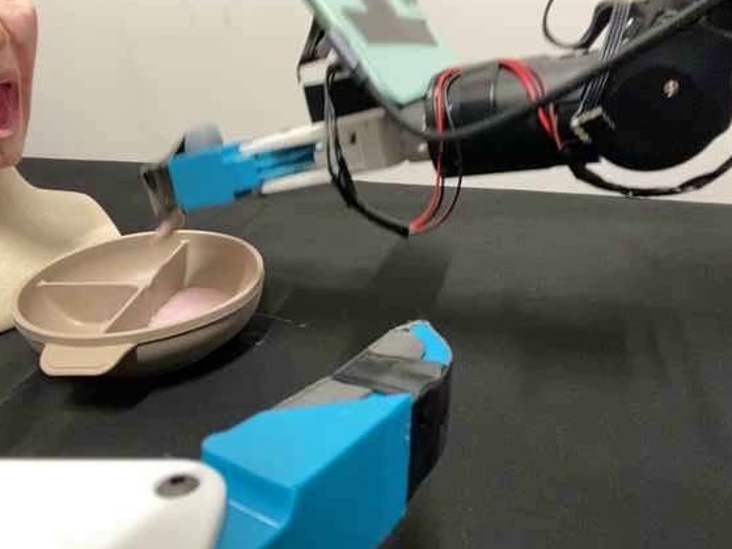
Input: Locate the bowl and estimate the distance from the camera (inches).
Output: column 236, row 271, 18.6 inches
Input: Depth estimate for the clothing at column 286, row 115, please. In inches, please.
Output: The camera can't see the clothing from here.
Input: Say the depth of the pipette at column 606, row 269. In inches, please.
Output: I can't find the pipette in this picture.
